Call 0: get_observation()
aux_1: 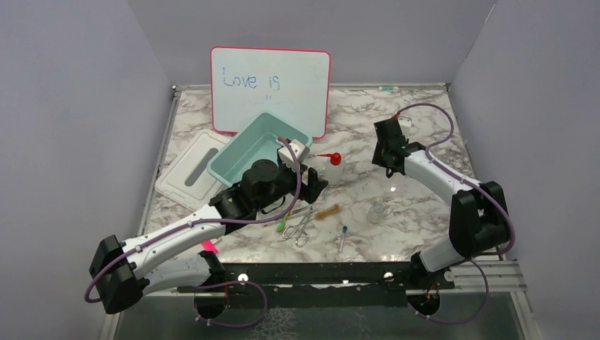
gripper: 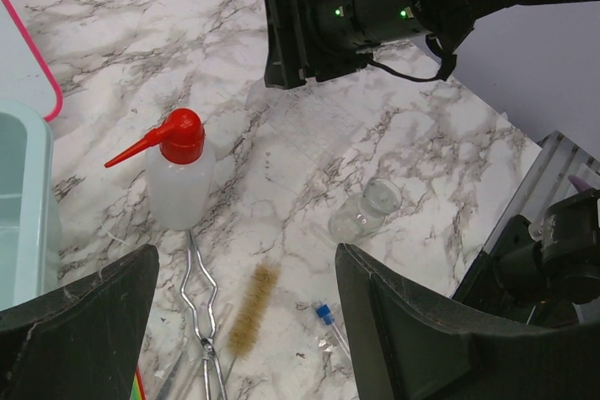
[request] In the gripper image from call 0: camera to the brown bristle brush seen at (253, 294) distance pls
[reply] Approx. 36.8 cm
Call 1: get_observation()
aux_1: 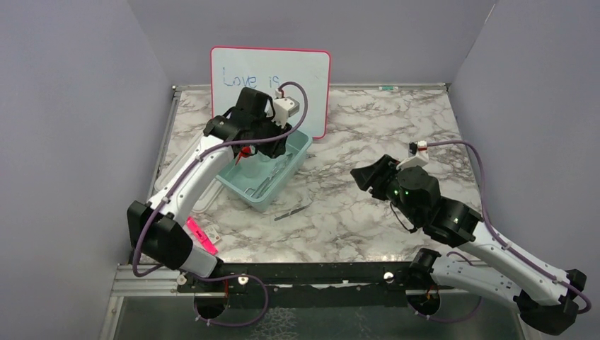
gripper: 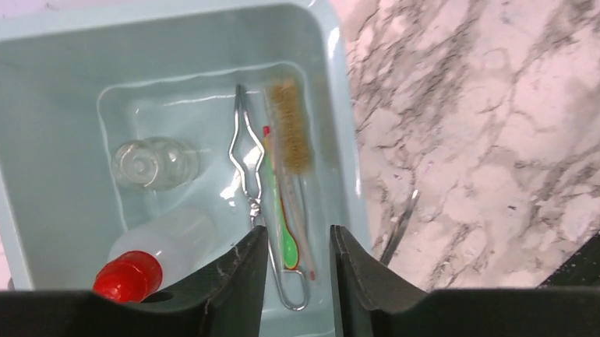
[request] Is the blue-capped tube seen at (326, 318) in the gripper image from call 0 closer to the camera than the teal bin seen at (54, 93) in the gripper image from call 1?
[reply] No
